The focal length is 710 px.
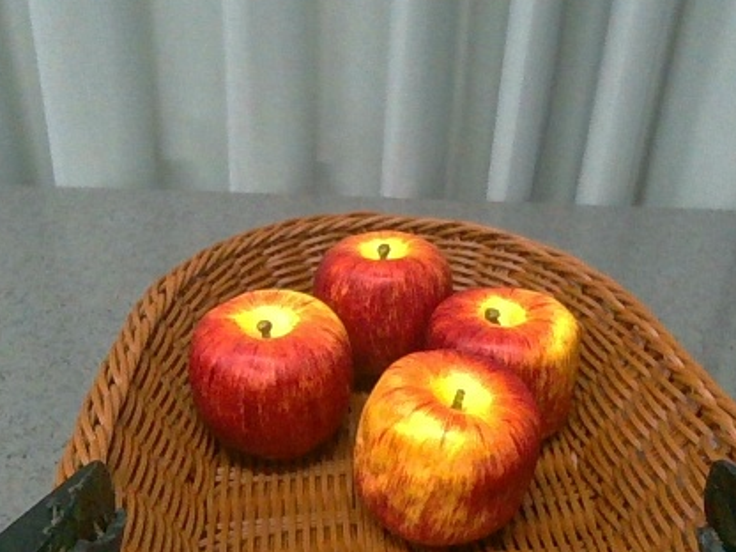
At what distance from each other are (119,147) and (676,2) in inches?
19.86

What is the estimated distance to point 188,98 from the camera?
0.671 meters

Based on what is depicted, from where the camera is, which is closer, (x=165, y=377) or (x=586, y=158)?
(x=165, y=377)

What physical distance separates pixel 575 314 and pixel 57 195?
0.483 m

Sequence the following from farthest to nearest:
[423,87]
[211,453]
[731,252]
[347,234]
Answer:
[423,87] > [731,252] > [347,234] > [211,453]

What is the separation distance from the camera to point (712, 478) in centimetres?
9.9

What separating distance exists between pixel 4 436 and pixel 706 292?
458mm

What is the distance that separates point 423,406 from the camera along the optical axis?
0.820 feet

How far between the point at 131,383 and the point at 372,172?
0.446 m

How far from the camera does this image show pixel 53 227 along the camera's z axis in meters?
0.566

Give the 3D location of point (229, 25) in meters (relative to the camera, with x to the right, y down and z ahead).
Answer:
(-0.115, -0.205, 0.589)

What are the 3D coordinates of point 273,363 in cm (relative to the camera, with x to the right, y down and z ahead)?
(-3.7, 3.5, 27.5)

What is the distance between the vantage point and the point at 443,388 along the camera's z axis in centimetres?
25.8

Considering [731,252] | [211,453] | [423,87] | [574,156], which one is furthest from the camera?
[574,156]

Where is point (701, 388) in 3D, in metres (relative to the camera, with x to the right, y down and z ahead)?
(0.129, 0.044, 0.275)

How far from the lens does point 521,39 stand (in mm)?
611

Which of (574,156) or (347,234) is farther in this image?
(574,156)

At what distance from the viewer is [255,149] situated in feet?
2.105

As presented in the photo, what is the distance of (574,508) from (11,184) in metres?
0.623

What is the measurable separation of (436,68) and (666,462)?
1.438ft

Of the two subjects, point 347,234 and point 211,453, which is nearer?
point 211,453

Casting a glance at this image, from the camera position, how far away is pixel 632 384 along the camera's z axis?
0.311 m

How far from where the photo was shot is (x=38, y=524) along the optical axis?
0.255 ft
